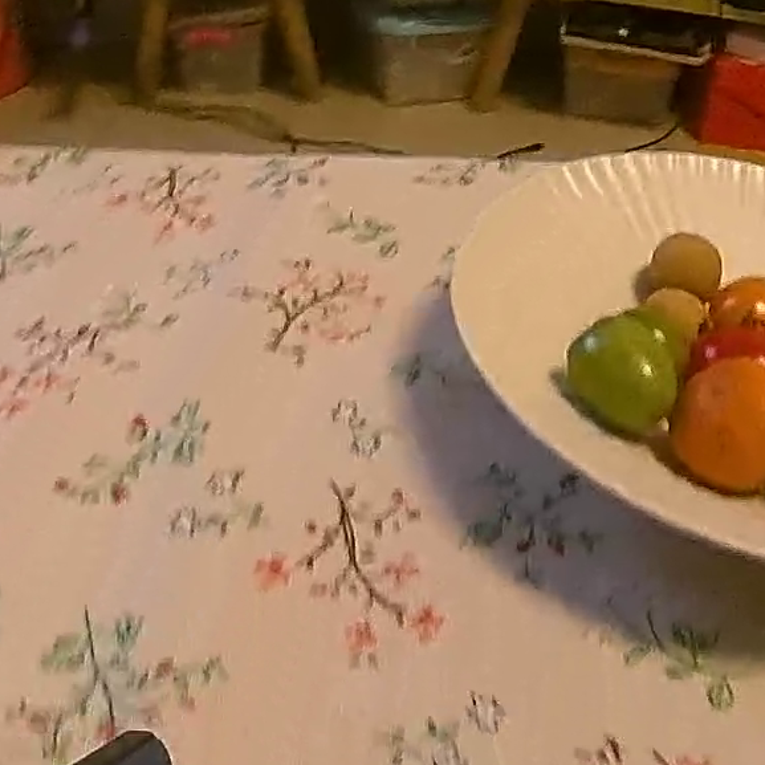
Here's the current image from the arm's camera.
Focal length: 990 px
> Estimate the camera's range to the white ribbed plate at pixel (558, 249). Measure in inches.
12.9 inches
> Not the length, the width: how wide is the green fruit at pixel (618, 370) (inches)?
1.3 inches
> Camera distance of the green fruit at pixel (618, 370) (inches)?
10.4 inches
